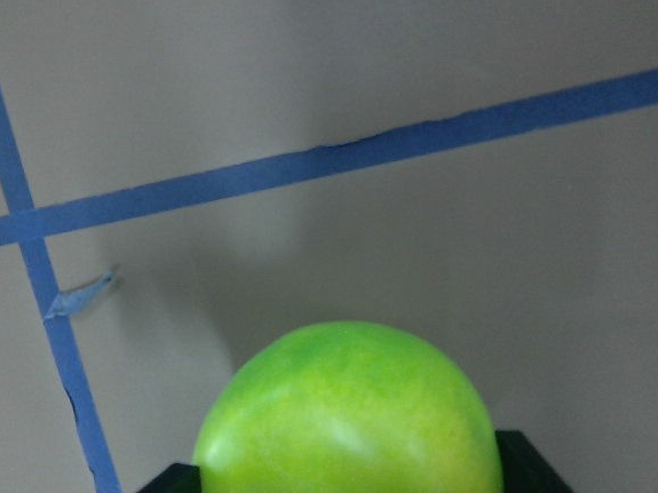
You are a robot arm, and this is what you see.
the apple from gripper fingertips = 3 cm
